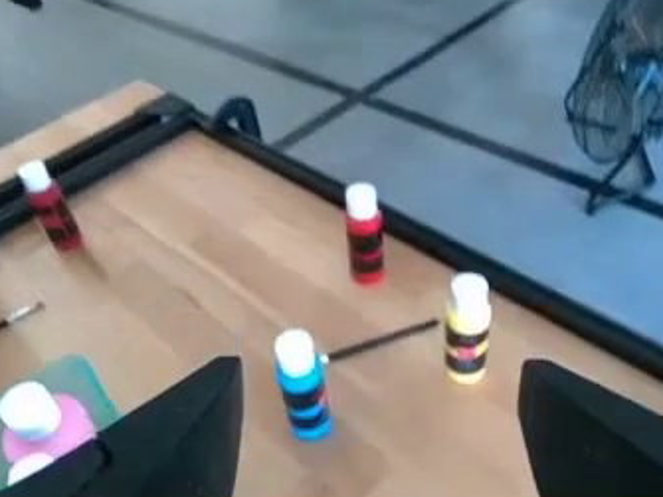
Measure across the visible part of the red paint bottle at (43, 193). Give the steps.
Actual size ~ 10.3 cm
Edges: (28, 162), (71, 249)
Size in the image = sqrt((71 - 28)**2 + (249 - 162)**2) = 97 px
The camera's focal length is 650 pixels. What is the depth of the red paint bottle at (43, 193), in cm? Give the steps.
Distance = focal length * actual size / size in the image = 650 * 10.3 / 97 = 69.0 cm
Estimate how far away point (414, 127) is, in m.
2.325
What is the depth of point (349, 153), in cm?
225.1
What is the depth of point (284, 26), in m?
3.072
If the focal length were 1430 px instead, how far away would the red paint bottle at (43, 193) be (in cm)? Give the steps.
Distance = focal length * actual size / size in the image = 1430 * 10.3 / 97 = 151.8 cm
